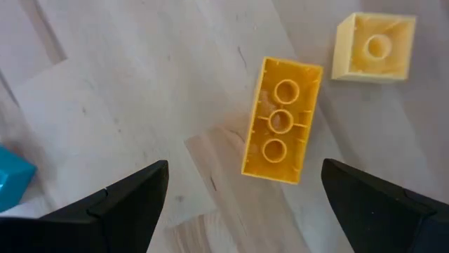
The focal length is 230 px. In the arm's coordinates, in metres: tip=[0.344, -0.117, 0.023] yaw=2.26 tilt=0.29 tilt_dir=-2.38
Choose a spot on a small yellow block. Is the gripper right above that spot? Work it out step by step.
Small yellow block: at (374, 34)
Going straight down, the gripper lands at: (245, 161)
Error right in the image ~ 0.069 m
Error up in the image ~ 0.068 m
Image right, in the arm's axes = (cos(yaw), sin(yaw)) = (cos(2.26), sin(2.26)) = (-0.636, 0.772)
Image up, in the arm's axes = (-sin(yaw), cos(yaw)) = (-0.772, -0.636)
Move = error right * image right + error up * image up = 0.069 * (-0.636, 0.772) + 0.068 * (-0.772, -0.636) = (-0.096, 0.010) m
New position = tip + move = (0.344, -0.117) + (-0.096, 0.010) = (0.248, -0.107) m
Distance to move = sqrt((-0.096)**2 + 0.010**2) = 0.097 m
Lined up (within 0.02 m)? 0.097 >= 0.02, so no
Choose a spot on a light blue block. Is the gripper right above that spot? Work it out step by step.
Light blue block: at (17, 171)
Going straight down, the gripper lands at: (245, 161)
Error right in the image ~ -0.138 m
Error up in the image ~ -0.008 m
Image right, in the arm's axes = (cos(yaw), sin(yaw)) = (cos(2.26), sin(2.26)) = (-0.636, 0.772)
Image up, in the arm's axes = (-sin(yaw), cos(yaw)) = (-0.772, -0.636)
Move = error right * image right + error up * image up = -0.138 * (-0.636, 0.772) + (-0.008) * (-0.772, -0.636) = (0.094, -0.101) m
New position = tip + move = (0.344, -0.117) + (0.094, -0.101) = (0.438, -0.218) m
Distance to move = sqrt(0.094**2 + (-0.101)**2) = 0.138 m
Lined up (within 0.02 m)? 0.138 >= 0.02, so no
